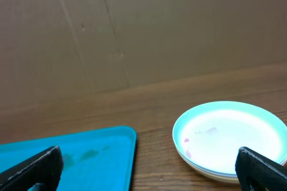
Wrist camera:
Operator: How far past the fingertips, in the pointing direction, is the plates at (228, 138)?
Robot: It's 7.3 inches.
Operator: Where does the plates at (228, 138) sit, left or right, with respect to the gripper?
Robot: Right, no doubt.
